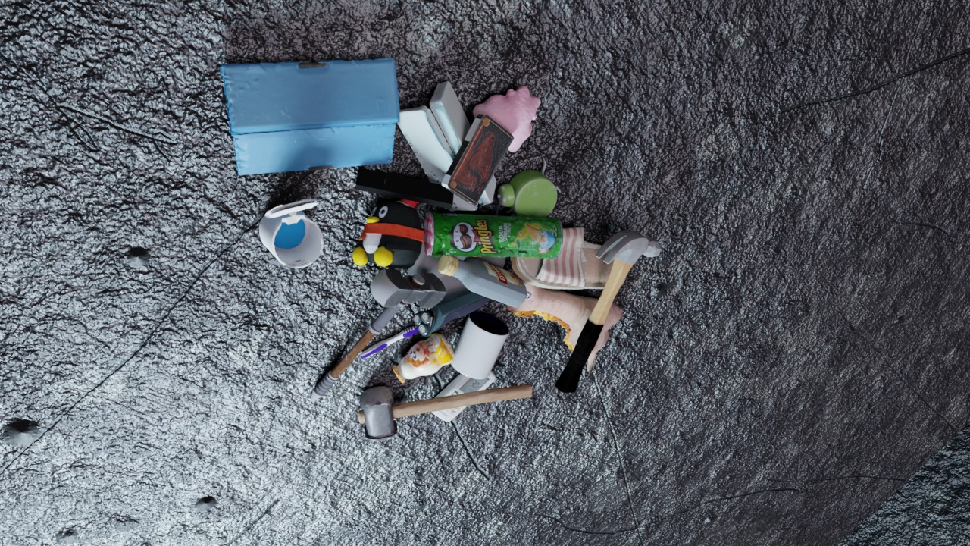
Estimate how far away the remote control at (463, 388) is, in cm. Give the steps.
Opposite edges: (439, 418), (490, 371)
True span across the view: about 13.4 cm
Span in pixels = sqrt((490 - 439)^2 + (418 - 371)^2) = 69 px
Focal length: about 700 px
Distance from the camera = focal length * true span / span in pixels = 700 * 13.4 / 69 = 135.9 cm
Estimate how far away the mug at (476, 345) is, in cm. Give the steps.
Opposite edges: (492, 315), (465, 376)
True span across the view: about 12.3 cm
Span in pixels = sqrt((492 - 465)^2 + (376 - 315)^2) = 67 px
Distance from the camera = focal length * true span / span in pixels = 700 * 12.3 / 67 = 128.5 cm
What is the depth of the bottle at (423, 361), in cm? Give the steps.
Opposite edges: (396, 377), (449, 343)
True span across the view: about 11.3 cm
Span in pixels = sqrt((449 - 396)^2 + (377 - 343)^2) = 63 px
Distance from the camera = focal length * true span / span in pixels = 700 * 11.3 / 63 = 125.6 cm
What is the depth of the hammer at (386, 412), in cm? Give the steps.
Opposite edges: (360, 396), (532, 395)
True span across the view: about 32.0 cm
Span in pixels = sqrt((532 - 360)^2 + (396 - 395)^2) = 172 px
Distance from the camera = focal length * true span / span in pixels = 700 * 32.0 / 172 = 130.2 cm
